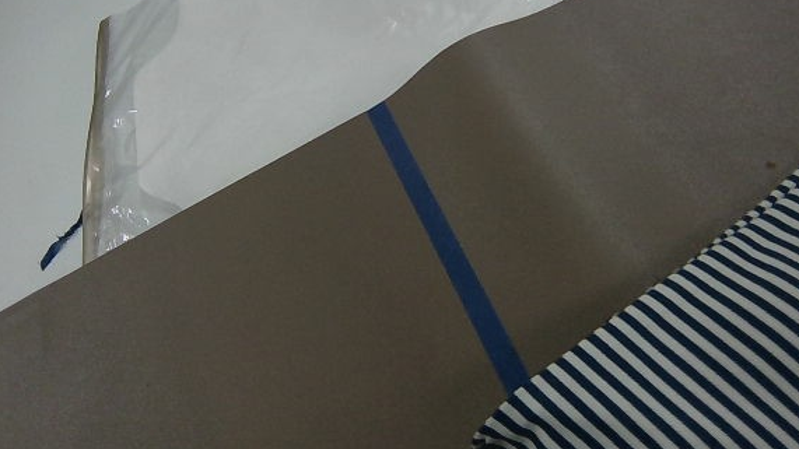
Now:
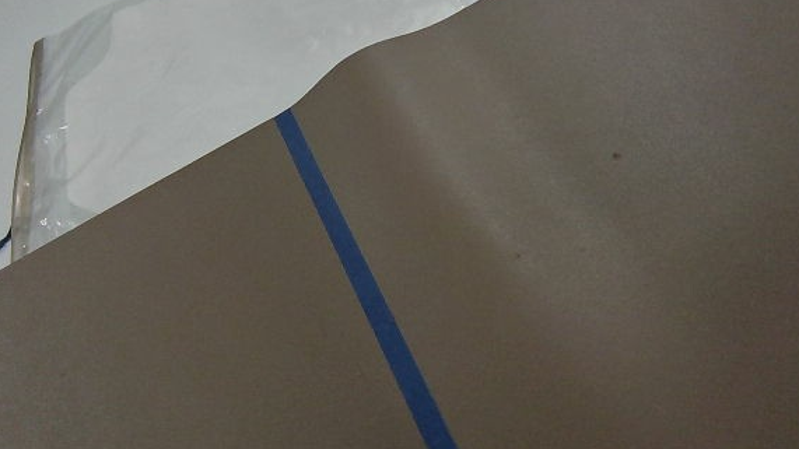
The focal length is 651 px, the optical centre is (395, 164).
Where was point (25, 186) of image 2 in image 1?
[95, 171]
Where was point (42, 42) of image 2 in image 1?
[108, 21]
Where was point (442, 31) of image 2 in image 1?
[555, 17]
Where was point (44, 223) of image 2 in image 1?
[115, 211]
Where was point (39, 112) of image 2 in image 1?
[107, 94]
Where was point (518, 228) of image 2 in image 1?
[654, 246]
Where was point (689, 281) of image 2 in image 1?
out of view
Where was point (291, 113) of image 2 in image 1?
[386, 107]
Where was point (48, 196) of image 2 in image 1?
[119, 183]
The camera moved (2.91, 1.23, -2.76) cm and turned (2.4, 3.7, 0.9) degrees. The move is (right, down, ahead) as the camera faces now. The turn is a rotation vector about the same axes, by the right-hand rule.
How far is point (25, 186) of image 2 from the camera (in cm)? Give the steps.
In image 1: (95, 171)
Lens distortion: small
Without the rotation = (95, 171) rotated by (-2.4, -3.7, -0.9) degrees = (42, 204)
Disparity in y = 204 - 186 = 18 px
Pixels from centre = 204 - 164 = 40 px
Depth = (focal length * move down - pixels from centre * move ahead) / disparity = (651 * 1.23 - 40 * (-2.76)) / 18 = (800.73 - (-110.4)) / 18 = 911.13 / 18 = 50.6 cm
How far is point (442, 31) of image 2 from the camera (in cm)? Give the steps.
In image 1: (555, 17)
Lens distortion: small
Without the rotation = (555, 17) rotated by (-2.4, -3.7, -0.9) degrees = (508, 45)
Disparity in x = 508 - 442 = 66 px
Pixels from centre = 508 - 395 = 113 px
Depth = (focal length * move right - pixels from centre * move ahead) / disparity = (651 * 2.91 - 113 * (-2.76)) / 66 = (1894.41 - (-311.88)) / 66 = 2206.29 / 66 = 33.4 cm
